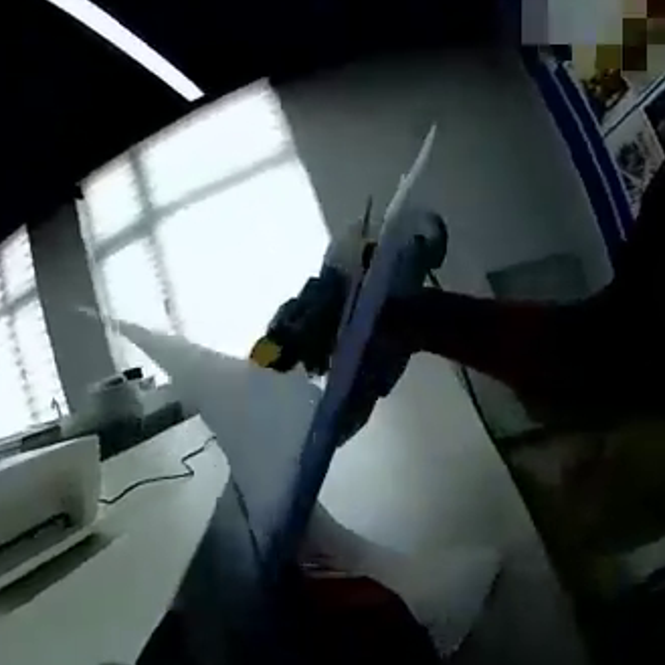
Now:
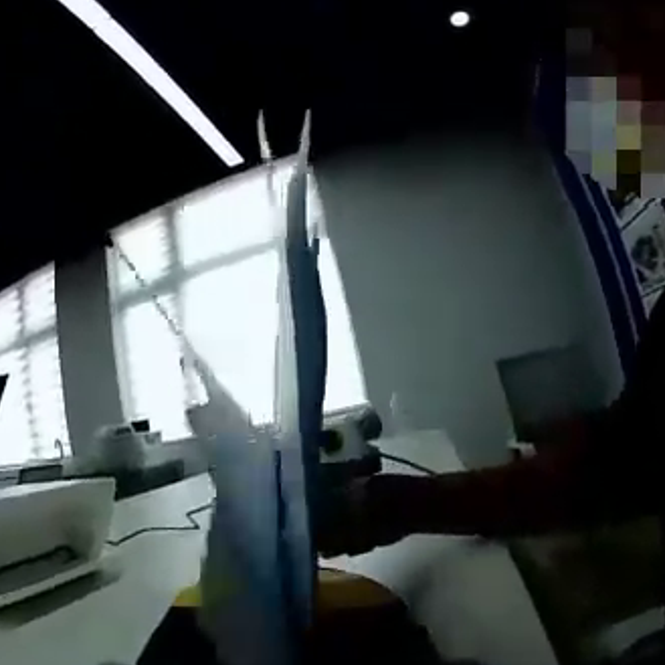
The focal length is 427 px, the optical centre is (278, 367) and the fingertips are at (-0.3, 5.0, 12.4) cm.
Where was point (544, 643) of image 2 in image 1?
[553, 597]
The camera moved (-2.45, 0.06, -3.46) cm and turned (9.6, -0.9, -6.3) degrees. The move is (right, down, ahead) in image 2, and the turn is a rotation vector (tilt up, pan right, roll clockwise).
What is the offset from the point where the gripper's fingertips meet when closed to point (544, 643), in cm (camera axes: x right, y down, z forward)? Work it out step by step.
Match in image 1: (553, 597)
Lens distortion: too large to triangulate
Depth by eye ≈ 20.1 cm
Right of the camera ≈ 18.1 cm
Down from the camera ≈ 18.8 cm
From the fingertips = (right, down, depth) − fingertips = (18.1, 18.8, 20.1) − (-0.3, 5.0, 12.4) = (18.4, 13.8, 7.7) cm
Is that point where the fingertips would close? no
